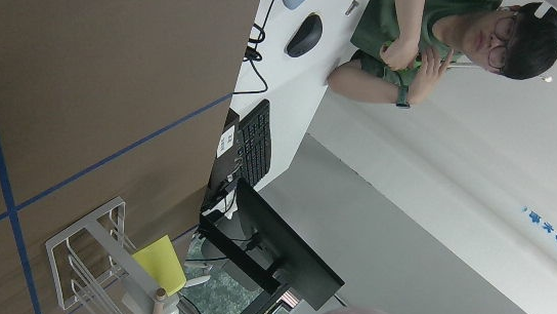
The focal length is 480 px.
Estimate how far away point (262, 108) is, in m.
1.19
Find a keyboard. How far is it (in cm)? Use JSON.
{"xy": [253, 133], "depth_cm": 122.9}
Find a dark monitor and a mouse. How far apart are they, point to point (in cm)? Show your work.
Dark monitor: at (290, 261), depth ≈ 115.9 cm
Mouse: at (307, 35), depth ≈ 107.7 cm
Offset in the image plane ≈ 52.0 cm
Depth offset = 115.9 - 107.7 = 8.2 cm
Straight-line distance = √(offset in the image plane² + depth offset²) = √(52.0² + 8.2²) = 52.6 cm
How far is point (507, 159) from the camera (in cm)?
255.0
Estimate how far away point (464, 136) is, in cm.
263.8
